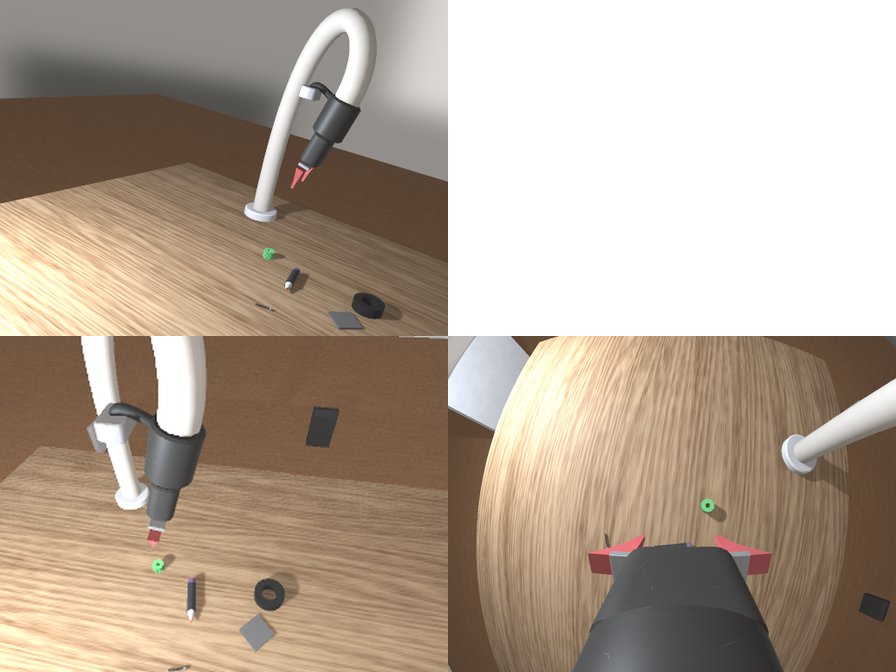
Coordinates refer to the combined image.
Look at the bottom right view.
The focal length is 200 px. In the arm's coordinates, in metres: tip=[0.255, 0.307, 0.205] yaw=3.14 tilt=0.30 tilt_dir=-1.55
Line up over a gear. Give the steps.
Gear: pixel (708, 503)
Going straight down, the gripper lands at: (680, 528)
Gap right in the image ≈ 0.052 m
Gap up in the image ≈ 0.045 m
Image right, in the arm's axes = (cos(yaw), sin(yaw)) = (cos(3.14), sin(3.14)) = (-1.000, 0.002)
Image up, in the arm's axes = (-sin(yaw), cos(yaw)) = (-0.002, -1.000)
Move = gap right × image right + gap up × image up = 0.052 × (-1.000, 0.002) + 0.045 × (-0.002, -1.000) = (-0.052, -0.045) m
Target = tip + move = (0.255, 0.307) + (-0.052, -0.045) = (0.203, 0.262) m
Length of the move = √((-0.052)² + (-0.045)²) = 0.069 m
Already lined up (within 0.02 m)? 0.069 ≥ 0.02, so no
